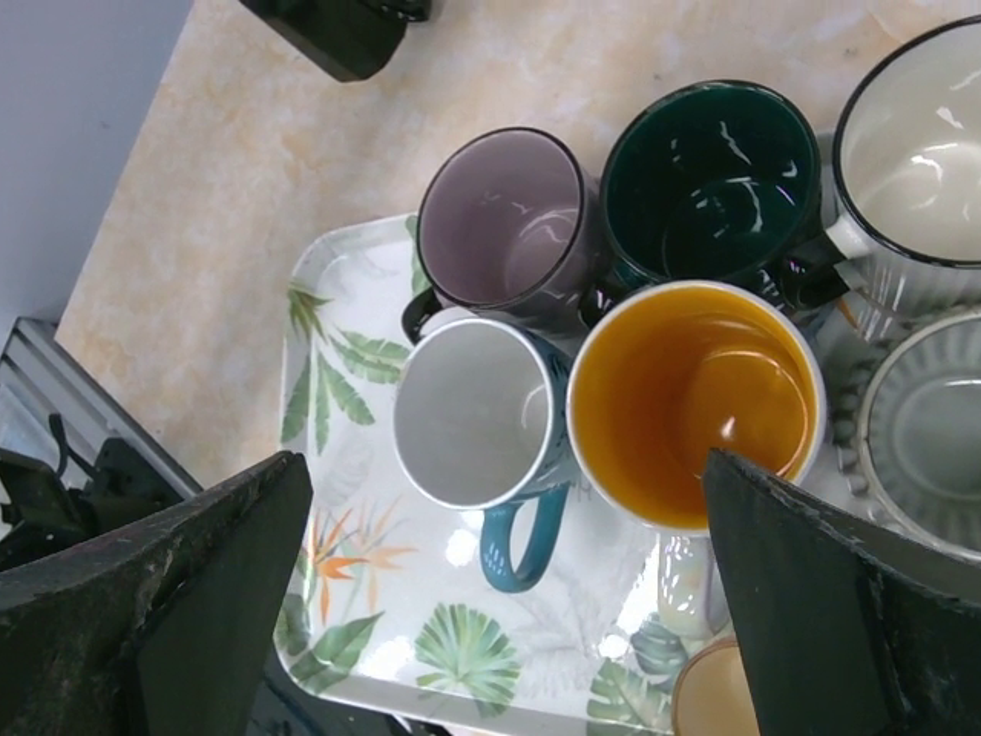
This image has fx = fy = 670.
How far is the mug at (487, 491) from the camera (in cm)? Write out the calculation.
Real span ≈ 11.7 cm
Edges: (477, 317), (493, 586)
Span in pixels = √((493 − 477)² + (586 − 317)²) = 269 px
Distance from the camera = focal length × real span ÷ span in pixels = 670 × 11.7 ÷ 269 = 29.1 cm
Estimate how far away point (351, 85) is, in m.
0.490
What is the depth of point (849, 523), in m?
0.100
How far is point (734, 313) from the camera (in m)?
0.240
